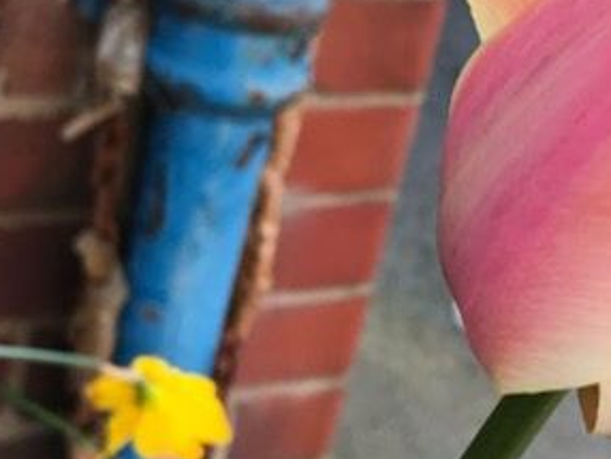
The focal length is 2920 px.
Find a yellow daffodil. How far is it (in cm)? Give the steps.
Position in the image: (159, 410)
Opposite edges: (86, 389), (231, 434)
Apparent size = √((231 - 86)² + (434 - 389)²) = 152 px
Actual size ≈ 5.0 cm
Depth = focal length · actual size / apparent size = 2920 · 5.0 / 152 = 96.1 cm
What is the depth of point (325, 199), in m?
1.22
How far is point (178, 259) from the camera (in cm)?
111.8
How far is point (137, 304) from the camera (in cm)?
113.5
